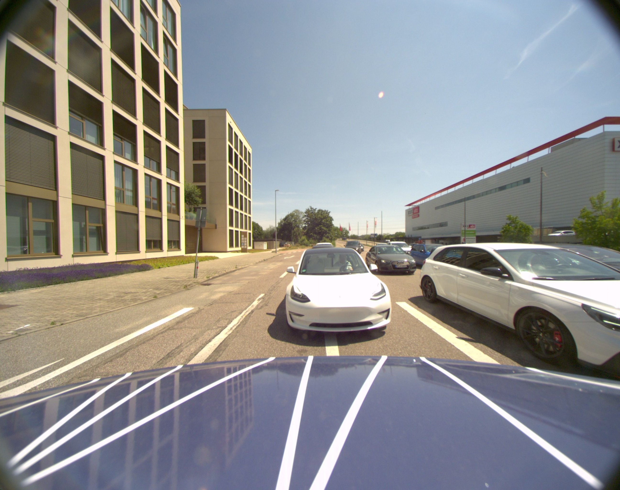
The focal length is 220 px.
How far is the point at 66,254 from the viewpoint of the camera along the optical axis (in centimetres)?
1227

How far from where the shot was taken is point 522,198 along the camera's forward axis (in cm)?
7093

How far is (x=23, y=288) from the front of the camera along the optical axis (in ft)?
24.5

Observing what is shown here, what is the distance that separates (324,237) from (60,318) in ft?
235

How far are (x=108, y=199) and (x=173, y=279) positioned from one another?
9274 mm

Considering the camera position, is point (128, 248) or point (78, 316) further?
point (128, 248)

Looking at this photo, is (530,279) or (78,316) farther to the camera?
(78,316)

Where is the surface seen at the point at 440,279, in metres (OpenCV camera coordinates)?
(2.84, 0.70, 4.78)

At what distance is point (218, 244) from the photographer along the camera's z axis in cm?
3521

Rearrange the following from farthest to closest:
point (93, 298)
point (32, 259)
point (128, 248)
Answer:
point (128, 248), point (32, 259), point (93, 298)

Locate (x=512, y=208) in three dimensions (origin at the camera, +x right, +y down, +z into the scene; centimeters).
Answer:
(6891, -1335, 7471)

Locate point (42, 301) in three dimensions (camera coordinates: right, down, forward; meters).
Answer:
(-8.34, 1.68, 6.77)

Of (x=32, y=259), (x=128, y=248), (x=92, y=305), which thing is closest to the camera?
(x=92, y=305)

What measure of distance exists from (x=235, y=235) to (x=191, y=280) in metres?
29.2

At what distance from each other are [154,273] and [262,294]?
357 inches

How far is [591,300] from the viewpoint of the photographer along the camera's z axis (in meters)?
2.57

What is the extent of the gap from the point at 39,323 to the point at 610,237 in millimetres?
45668

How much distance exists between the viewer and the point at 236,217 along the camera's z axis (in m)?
39.5

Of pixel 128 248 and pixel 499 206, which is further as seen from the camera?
pixel 499 206

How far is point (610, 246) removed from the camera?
2499cm

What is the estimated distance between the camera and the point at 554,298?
2.72 m

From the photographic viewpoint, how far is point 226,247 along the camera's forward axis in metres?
35.2

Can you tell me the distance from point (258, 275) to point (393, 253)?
7.71m
